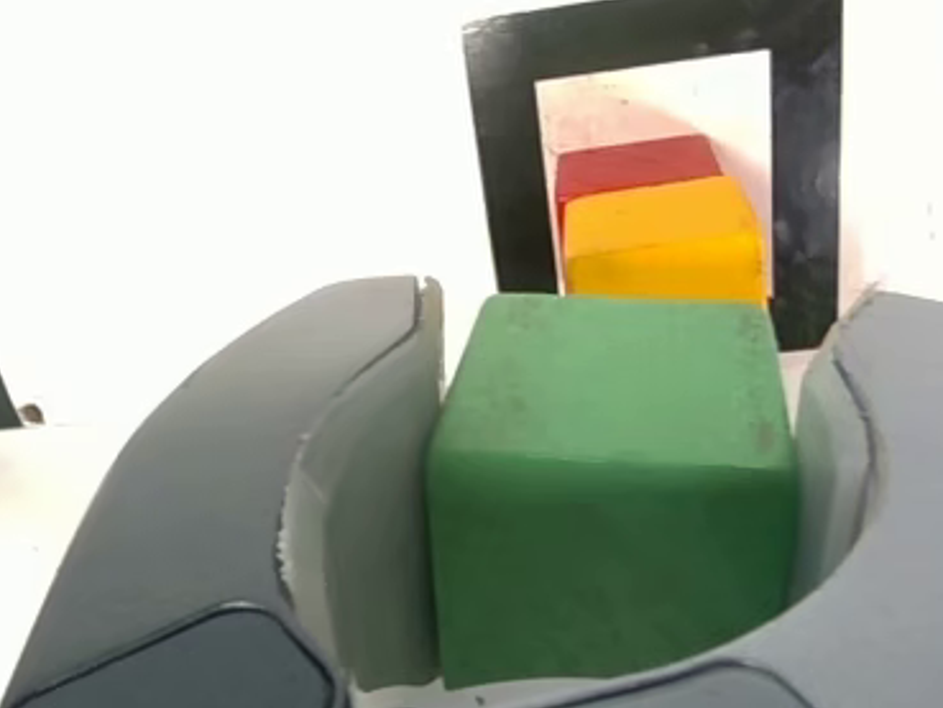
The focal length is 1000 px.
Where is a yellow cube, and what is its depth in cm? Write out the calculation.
Pixel: (675, 241)
Edge pixels: (566, 241), (760, 241)
Size in the image = 760 - 566 = 194 px
Physical size ≈ 4.0 cm
Distance from the camera = focal length · physical size / size in the image = 1000 · 4.0 / 194 = 20.6 cm
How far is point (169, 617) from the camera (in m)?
0.074
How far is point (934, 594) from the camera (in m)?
0.065
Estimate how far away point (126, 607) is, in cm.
7.5
